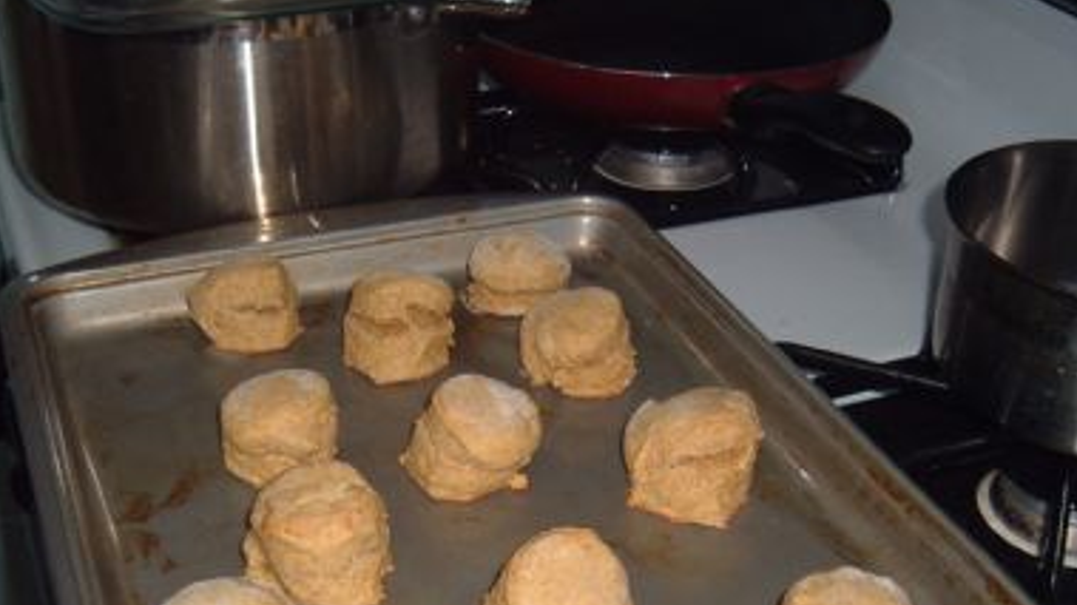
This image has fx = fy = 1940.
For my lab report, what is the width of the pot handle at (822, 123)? 32 millimeters
